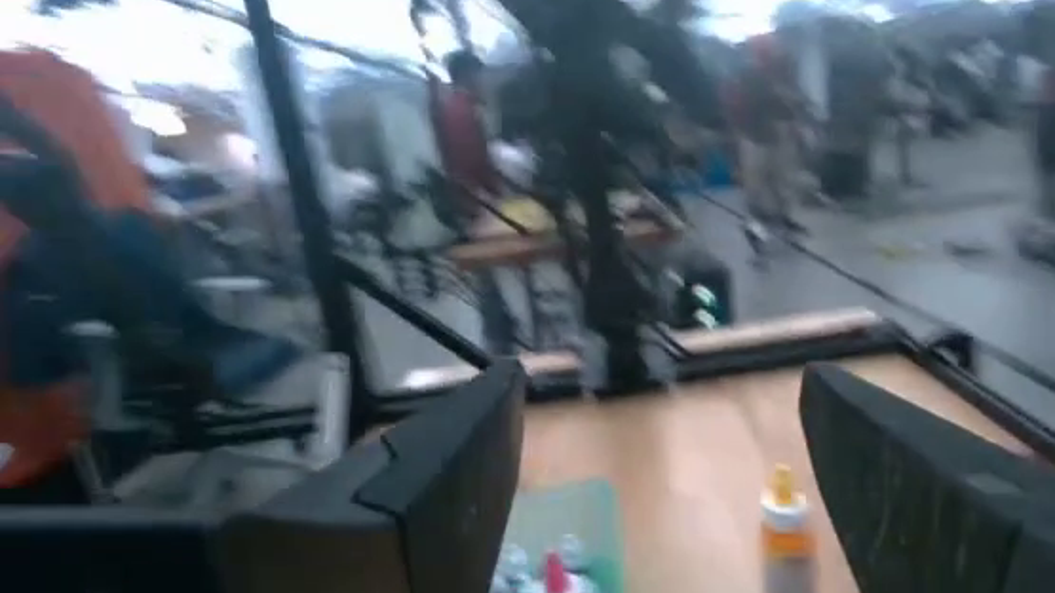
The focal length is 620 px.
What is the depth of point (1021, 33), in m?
4.279
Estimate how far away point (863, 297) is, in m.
3.906
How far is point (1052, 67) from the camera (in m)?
4.122
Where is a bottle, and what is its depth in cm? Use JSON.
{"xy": [787, 538], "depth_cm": 38.6}
